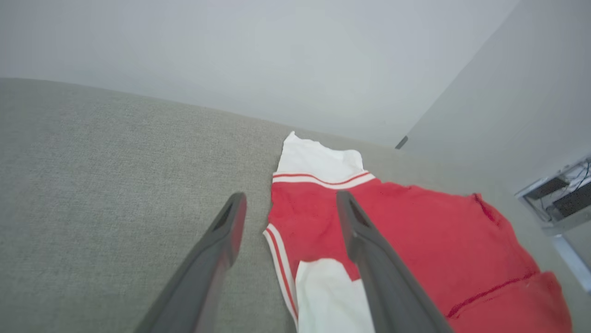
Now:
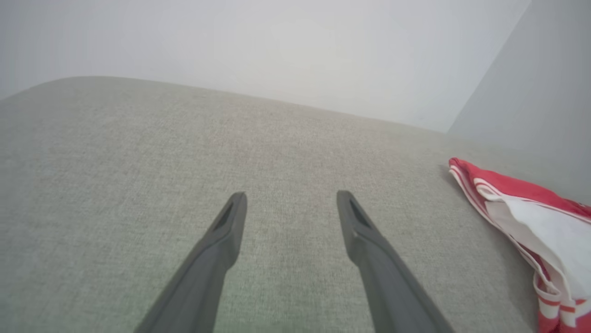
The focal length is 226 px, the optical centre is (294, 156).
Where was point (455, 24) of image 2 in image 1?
[424, 42]
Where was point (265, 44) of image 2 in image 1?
[223, 42]
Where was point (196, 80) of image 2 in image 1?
[141, 75]
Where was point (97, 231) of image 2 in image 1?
out of view
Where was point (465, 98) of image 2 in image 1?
[422, 112]
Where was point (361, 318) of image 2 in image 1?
out of view
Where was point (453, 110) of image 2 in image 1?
[409, 121]
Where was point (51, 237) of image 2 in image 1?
out of view
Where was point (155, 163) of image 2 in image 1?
[86, 251]
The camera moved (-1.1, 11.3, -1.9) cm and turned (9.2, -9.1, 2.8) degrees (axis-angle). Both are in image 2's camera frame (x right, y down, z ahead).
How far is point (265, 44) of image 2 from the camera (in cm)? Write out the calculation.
Match in image 1: (223, 42)
Lens distortion: small
Corrected for the turn = (223, 42) rotated by (-9.2, 9.1, -2.8) degrees = (260, 90)
Shift in y = 90 − 44 = 46 px
Pixels from centre = 90 − 156 = -66 px
Depth = (focal length × move down − pixels from centre × move ahead) ÷ shift = (226 × 11.3 − (-66) × (-1.9)) ÷ 46 = (2553.8 − 125.4) ÷ 46 = 2428.4 ÷ 46 = 52.8 cm
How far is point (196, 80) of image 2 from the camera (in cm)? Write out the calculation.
Match in image 1: (141, 75)
Lens distortion: small
Corrected for the turn = (141, 75) rotated by (-9.2, 9.1, -2.8) degrees = (191, 125)
Shift in y = 125 − 80 = 45 px
Pixels from centre = 125 − 156 = -31 px
Depth = (focal length × move down − pixels from centre × move ahead) ÷ shift = (226 × 11.3 − (-31) × (-1.9)) ÷ 45 = (2553.8 − 58.9) ÷ 45 = 2494.9 ÷ 45 = 55.4 cm
